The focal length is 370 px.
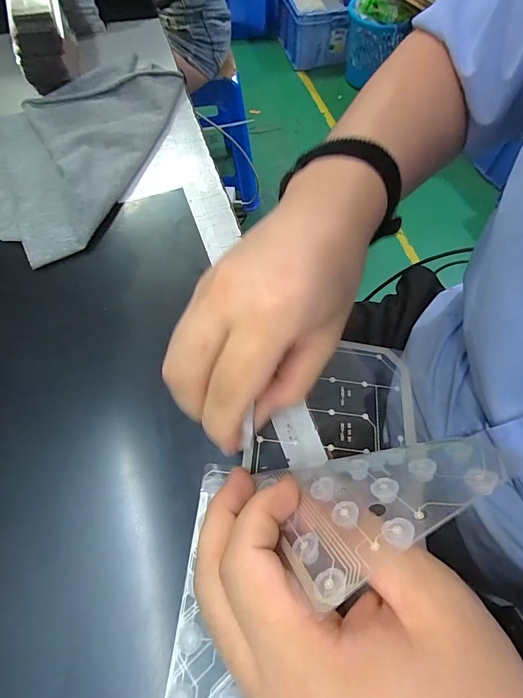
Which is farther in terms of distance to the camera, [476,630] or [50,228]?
[50,228]

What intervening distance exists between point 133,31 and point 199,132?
0.591 feet

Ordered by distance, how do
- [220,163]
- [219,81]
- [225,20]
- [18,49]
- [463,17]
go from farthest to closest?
[220,163] > [219,81] > [225,20] > [18,49] > [463,17]

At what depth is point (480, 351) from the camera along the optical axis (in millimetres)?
229

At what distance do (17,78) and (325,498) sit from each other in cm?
42.5

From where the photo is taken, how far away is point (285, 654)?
118 millimetres

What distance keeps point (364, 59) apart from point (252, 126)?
2.090ft

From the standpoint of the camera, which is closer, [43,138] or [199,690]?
[199,690]

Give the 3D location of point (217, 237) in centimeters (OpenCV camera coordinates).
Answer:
(-3.1, -8.0, 25.6)

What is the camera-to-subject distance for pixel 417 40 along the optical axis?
9.94 inches

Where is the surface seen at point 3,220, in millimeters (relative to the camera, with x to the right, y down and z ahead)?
(-183, -92, 256)

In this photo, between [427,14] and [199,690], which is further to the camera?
[427,14]

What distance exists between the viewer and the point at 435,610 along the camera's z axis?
12.5 centimetres

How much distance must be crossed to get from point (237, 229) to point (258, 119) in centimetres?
174.1

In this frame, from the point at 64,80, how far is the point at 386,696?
432 mm

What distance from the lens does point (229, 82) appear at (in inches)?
38.83

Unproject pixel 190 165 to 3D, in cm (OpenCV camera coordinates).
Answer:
(-5.7, -14.9, 28.5)

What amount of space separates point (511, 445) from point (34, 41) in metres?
0.443

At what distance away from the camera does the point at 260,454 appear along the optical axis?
199 millimetres

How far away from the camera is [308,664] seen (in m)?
0.114

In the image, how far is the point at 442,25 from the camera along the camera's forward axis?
0.242m

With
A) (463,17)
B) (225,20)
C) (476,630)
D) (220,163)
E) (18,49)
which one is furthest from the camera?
(220,163)

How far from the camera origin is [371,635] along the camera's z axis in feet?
0.398
